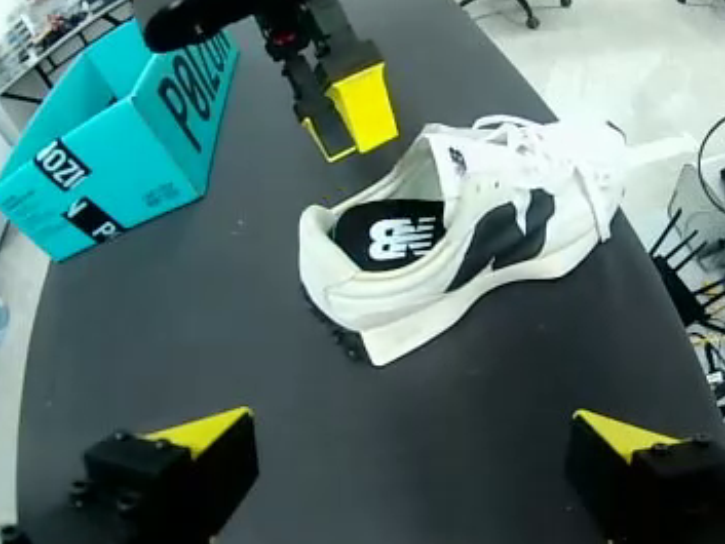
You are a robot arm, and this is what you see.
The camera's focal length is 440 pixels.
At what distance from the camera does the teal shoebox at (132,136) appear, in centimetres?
The distance between the lens and the teal shoebox at (132,136) is 39.2 cm.
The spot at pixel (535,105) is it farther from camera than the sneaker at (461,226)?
yes
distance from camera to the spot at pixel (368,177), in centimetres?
The spot at pixel (368,177) appears at a camera distance of 42.6 cm.
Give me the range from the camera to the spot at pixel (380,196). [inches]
The distance from the camera to the spot at pixel (380,196) is 11.7 in.
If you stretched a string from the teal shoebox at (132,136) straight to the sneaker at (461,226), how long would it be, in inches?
The real-world distance between the teal shoebox at (132,136) and the sneaker at (461,226) is approximately 13.8 in.
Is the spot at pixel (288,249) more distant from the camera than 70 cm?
no
